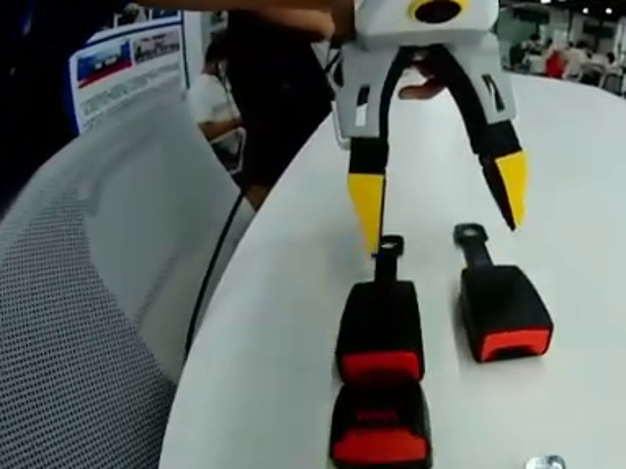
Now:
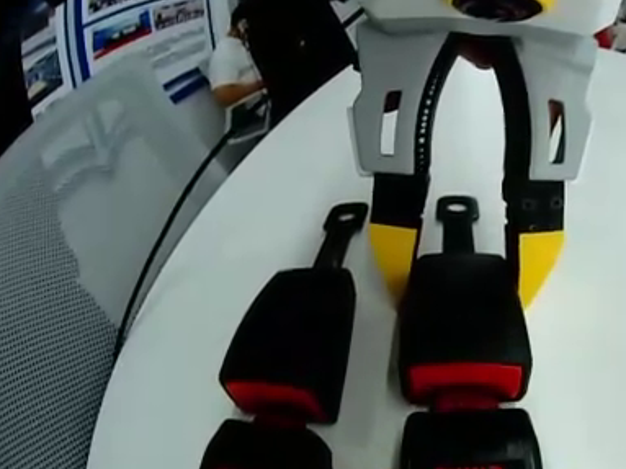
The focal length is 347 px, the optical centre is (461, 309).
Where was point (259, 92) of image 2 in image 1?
[233, 131]
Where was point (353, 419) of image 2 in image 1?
[426, 379]
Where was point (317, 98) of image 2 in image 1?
[317, 142]
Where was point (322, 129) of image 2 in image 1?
[334, 171]
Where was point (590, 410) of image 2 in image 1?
[582, 361]
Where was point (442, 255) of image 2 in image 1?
[472, 267]
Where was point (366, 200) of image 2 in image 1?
[394, 231]
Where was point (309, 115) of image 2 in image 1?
[316, 157]
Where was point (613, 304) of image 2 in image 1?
[587, 295]
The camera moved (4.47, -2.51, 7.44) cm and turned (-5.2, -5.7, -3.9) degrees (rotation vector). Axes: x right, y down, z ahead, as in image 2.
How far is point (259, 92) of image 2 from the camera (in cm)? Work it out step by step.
Match in image 1: (233, 131)
Lens distortion: too large to triangulate
Estimated depth ≈ 132.8 cm
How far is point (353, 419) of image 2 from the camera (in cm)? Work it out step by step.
Match in image 1: (426, 379)
Lens distortion: too large to triangulate
Estimated depth ≈ 14.3 cm
